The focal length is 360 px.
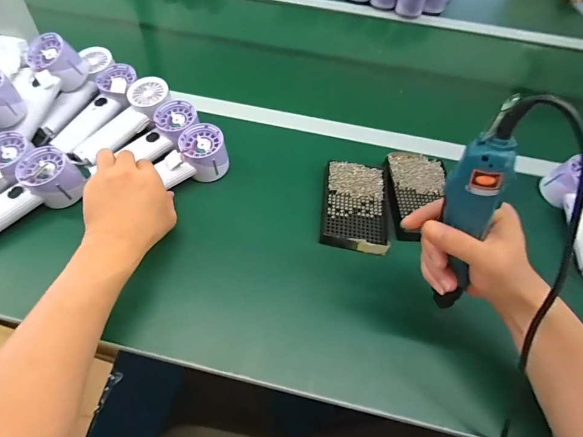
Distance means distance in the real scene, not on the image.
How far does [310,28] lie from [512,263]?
2.889ft

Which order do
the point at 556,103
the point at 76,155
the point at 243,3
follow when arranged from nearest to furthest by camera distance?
the point at 556,103
the point at 76,155
the point at 243,3

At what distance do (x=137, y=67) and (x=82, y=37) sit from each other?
0.161 m

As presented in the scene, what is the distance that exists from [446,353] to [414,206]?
19.6 centimetres

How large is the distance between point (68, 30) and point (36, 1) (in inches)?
7.01

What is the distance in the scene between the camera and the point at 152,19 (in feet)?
3.149

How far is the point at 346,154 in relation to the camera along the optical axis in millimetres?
593

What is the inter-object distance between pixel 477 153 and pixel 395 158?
0.912 ft

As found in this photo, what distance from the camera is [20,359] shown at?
11.11 inches

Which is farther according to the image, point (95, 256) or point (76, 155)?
point (76, 155)

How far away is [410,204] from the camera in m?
0.538

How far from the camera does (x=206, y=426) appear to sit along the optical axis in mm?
532

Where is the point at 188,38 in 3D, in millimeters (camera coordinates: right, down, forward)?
(-300, -527, 987)

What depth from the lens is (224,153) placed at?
20.28 inches

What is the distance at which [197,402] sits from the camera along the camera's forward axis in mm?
538

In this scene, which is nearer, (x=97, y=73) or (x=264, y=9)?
(x=97, y=73)

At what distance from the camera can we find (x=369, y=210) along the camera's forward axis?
1.708 feet

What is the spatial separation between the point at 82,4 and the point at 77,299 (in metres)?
1.010

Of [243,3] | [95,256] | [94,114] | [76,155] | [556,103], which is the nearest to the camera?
[556,103]

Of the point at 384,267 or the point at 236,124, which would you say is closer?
the point at 384,267

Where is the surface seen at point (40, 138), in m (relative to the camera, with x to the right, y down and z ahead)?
(-0.397, -0.127, 0.524)

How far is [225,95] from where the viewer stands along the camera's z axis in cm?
106.6

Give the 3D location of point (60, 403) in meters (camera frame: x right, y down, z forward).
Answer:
(-0.203, 0.162, 0.306)
